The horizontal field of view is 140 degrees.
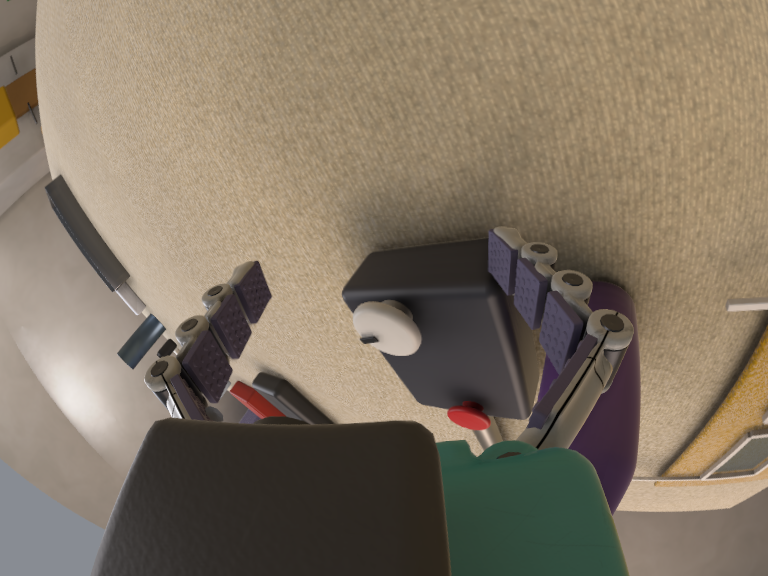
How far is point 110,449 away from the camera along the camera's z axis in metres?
1.773

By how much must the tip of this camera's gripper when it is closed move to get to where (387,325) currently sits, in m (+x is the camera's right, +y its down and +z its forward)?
(0.006, 0.032, 0.017)

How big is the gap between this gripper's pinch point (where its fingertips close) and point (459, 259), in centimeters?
5.1

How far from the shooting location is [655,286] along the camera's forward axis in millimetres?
142

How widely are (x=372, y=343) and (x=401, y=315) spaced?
37 millimetres

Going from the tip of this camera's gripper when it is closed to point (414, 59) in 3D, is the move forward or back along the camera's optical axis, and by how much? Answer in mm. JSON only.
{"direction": "back", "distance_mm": 25}

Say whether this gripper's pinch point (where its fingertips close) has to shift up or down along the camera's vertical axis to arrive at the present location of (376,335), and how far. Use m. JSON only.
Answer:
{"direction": "down", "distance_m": 0.039}

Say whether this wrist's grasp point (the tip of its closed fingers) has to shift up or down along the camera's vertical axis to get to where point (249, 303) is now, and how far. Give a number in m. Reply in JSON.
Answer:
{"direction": "down", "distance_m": 0.019}

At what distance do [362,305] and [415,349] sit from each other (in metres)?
0.038

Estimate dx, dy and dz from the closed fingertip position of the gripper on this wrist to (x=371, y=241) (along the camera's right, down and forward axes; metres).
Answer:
(-0.006, -0.022, 0.081)

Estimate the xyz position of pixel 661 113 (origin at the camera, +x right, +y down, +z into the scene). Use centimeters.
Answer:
(12.3, -7.7, 8.5)

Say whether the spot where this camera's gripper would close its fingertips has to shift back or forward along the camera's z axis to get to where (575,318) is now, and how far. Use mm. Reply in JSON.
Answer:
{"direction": "back", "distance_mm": 70}

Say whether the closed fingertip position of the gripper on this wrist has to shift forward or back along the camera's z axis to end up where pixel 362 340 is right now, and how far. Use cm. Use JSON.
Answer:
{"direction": "forward", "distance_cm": 3.6}

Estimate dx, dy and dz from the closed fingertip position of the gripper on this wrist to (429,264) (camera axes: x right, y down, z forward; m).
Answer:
(0.030, -0.002, 0.032)

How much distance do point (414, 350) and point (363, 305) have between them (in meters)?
0.038

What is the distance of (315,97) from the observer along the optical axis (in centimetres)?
16.2

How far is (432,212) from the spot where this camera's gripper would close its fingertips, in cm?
6.2

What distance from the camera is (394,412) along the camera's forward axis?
0.482 meters

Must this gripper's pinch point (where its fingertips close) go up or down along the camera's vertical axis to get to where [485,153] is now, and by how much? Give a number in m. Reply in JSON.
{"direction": "up", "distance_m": 0.057}

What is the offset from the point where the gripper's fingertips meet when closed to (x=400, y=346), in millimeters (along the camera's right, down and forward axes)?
(13, 45, 27)
